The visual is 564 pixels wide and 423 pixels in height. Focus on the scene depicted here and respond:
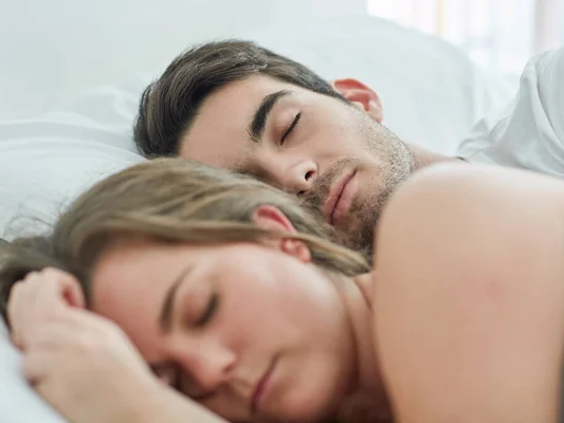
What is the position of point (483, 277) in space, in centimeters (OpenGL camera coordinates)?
(16, -5, -61)

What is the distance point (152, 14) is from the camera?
1.69 metres

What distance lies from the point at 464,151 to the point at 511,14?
5.54 ft

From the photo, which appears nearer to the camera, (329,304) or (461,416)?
(461,416)

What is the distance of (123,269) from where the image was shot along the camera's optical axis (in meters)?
0.71

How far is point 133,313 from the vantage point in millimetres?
689

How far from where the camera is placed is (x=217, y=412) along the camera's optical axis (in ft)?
2.34

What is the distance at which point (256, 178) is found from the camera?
111 cm

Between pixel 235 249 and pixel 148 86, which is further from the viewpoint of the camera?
pixel 148 86

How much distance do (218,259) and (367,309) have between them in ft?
0.58

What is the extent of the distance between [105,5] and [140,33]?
110 millimetres

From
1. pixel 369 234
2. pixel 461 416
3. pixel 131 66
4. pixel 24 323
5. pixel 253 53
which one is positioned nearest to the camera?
pixel 461 416

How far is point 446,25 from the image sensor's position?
2.90 meters

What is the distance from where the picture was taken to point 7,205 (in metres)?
1.08

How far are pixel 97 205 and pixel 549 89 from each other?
2.82 ft

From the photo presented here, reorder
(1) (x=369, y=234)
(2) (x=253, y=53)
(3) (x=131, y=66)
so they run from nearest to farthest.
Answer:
(1) (x=369, y=234) < (2) (x=253, y=53) < (3) (x=131, y=66)

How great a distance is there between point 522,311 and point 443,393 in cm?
9

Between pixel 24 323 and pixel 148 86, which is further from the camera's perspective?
pixel 148 86

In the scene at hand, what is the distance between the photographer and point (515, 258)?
2.01ft

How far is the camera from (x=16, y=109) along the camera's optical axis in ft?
4.75

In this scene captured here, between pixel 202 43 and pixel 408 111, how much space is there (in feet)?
1.50

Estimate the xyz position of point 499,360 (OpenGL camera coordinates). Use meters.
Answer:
(0.17, -0.12, -0.60)

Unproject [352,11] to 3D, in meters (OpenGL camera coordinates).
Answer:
(0.21, 0.59, -2.27)
